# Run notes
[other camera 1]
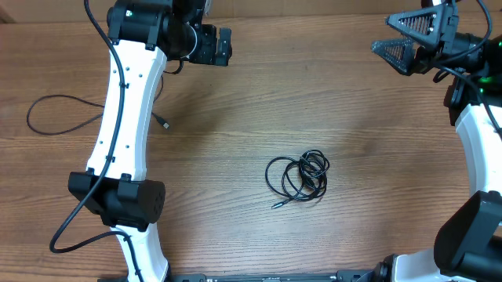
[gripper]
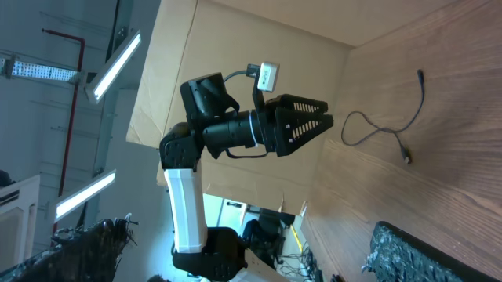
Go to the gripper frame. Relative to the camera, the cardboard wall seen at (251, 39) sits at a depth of 102 cm.
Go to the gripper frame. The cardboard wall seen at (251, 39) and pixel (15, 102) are 288 cm apart.
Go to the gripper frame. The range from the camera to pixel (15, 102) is 259 cm.
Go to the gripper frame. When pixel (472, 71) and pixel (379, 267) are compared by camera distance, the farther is pixel (472, 71).
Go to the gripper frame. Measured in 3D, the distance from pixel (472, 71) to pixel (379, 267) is 54 cm.
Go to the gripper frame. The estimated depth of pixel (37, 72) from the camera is 197 cm.
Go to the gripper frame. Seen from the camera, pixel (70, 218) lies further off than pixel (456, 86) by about 261 cm.
